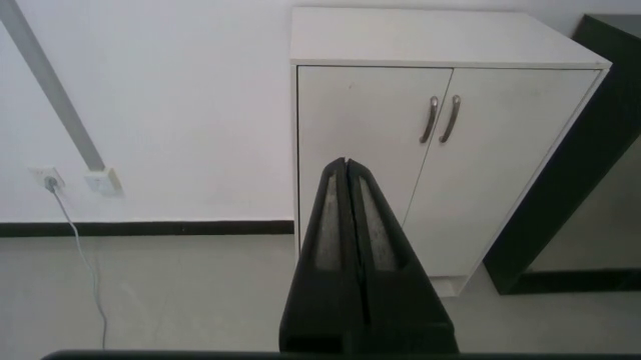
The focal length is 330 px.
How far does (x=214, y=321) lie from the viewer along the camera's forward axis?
105.4 cm

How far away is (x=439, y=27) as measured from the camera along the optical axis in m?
0.650

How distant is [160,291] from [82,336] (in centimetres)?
24.4

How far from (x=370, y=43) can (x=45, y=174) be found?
3.556ft

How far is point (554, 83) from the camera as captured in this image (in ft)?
1.894

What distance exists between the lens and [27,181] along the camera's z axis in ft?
3.460

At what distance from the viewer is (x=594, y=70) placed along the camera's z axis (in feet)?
1.860

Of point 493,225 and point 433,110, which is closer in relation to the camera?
point 433,110

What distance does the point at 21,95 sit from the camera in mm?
851

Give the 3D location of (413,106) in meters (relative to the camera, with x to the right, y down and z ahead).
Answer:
(0.168, -0.140, 0.587)

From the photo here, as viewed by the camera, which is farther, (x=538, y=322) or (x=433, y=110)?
(x=538, y=322)

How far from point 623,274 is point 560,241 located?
47.8cm

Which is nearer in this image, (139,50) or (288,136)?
(139,50)

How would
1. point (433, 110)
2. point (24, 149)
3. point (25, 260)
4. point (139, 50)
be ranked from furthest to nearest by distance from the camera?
1. point (25, 260)
2. point (24, 149)
3. point (139, 50)
4. point (433, 110)

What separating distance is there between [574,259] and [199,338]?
47.72 inches

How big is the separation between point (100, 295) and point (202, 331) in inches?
14.99

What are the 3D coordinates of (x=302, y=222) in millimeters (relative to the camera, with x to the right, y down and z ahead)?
(-38, 87, 758)

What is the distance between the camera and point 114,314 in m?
1.054

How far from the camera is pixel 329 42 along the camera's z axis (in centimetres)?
56.5

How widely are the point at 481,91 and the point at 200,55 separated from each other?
25.10 inches

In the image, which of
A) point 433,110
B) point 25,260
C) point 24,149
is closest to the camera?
point 433,110

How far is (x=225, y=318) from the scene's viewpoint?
1.063 metres

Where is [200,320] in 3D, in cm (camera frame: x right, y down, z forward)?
(-38.2, 43.8, 105.4)
